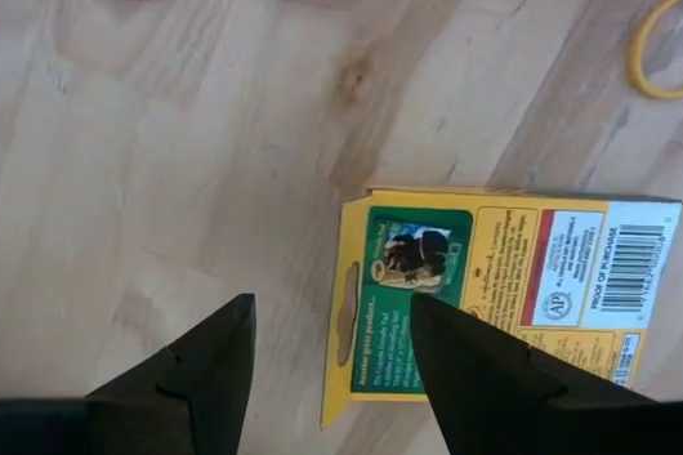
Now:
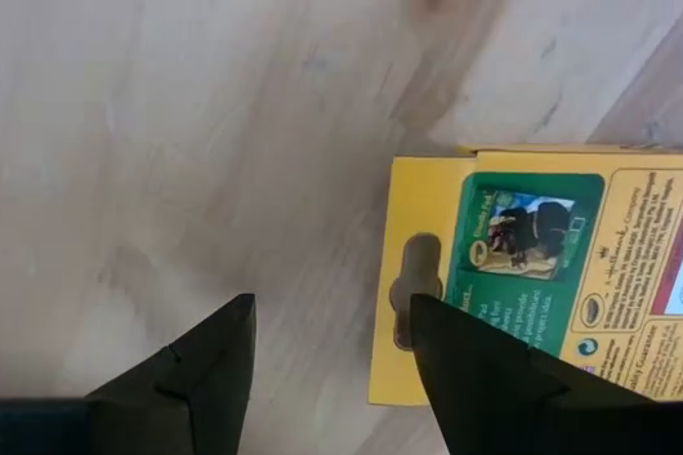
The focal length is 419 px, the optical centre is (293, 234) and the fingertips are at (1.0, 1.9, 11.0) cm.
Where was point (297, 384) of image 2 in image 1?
[277, 401]
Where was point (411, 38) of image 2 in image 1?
[336, 125]
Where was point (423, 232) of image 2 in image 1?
[354, 261]
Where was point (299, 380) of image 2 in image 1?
[279, 397]
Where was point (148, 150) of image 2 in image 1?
[148, 218]
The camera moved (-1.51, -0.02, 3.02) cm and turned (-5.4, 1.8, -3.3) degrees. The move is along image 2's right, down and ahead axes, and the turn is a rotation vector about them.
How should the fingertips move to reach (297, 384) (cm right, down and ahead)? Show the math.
In image 1: (277, 401)
Lens distortion: small
Corrected for the turn = (277, 401) rotated by (5.4, -1.8, 3.3) degrees = (256, 356)
Shift in x = 256 - 297 = -41 px
Pixels from centre = 256 - 293 = -37 px
Depth = (focal length × move right - pixels from centre × move ahead) / shift = (419 × (-1.51) - (-37) × 3.02) / (-41) = (-632.69 - (-111.74)) / (-41) = -520.95 / (-41) = 12.7 cm
Right of the camera = (x - centre x) × depth / focal length = (297 - 293) × 12.7 / 419 = 0.1 cm
Down from the camera = (y - centre y) × depth / focal length = (384 - 234) × 12.7 / 419 = 4.5 cm
From the fingertips = (right, down, depth) - fingertips = (0.1, 4.5, 12.7) - (1.0, 1.9, 11.0) = (-0.9, 2.6, 1.7) cm
Would the fingertips close on that exact spot? no
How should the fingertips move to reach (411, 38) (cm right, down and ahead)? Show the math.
In image 1: (336, 125)
Lens distortion: small
Corrected for the turn = (336, 125) rotated by (5.4, -1.8, 3.3) degrees = (331, 84)
Shift in x = 331 - 411 = -80 px
Pixels from centre = 331 - 293 = 38 px
Depth = (focal length × move right - pixels from centre × move ahead) / shift = (419 × (-1.51) - 38 × 3.02) / (-80) = (-632.69 - 114.76) / (-80) = -747.45 / (-80) = 9.3 cm
Right of the camera = (x - centre x) × depth / focal length = (411 - 293) × 9.3 / 419 = 2.6 cm
Down from the camera = (y - centre y) × depth / focal length = (38 - 234) × 9.3 / 419 = -4.4 cm
From the fingertips = (right, down, depth) - fingertips = (2.6, -4.4, 9.3) - (1.0, 1.9, 11.0) = (1.6, -6.3, -1.7) cm
Would the fingertips close on that exact spot? no
